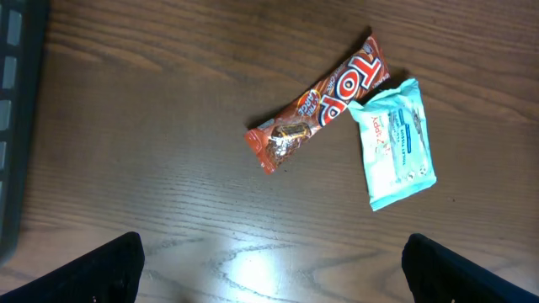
Q1. Is the pale mint packet at (390, 118) located on the left relative to the gripper in this image?
A. Yes B. No
A1. B

Q2. What is the separation between the fingertips and the red candy bar at (280, 135)?
A. 10.6 cm B. 64.0 cm C. 19.3 cm D. 35.2 cm
A2. C

